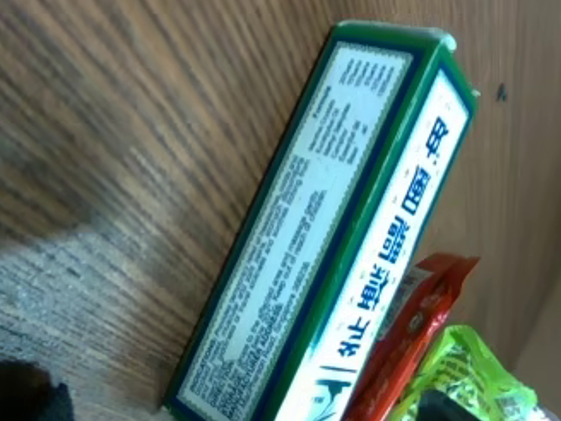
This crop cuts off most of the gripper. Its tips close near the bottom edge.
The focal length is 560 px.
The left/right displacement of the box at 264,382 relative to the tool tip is 5 mm to the right.
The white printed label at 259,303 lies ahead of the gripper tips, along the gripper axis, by 25 mm.
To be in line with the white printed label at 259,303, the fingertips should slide 4 mm to the right.
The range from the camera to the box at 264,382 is 112 mm.
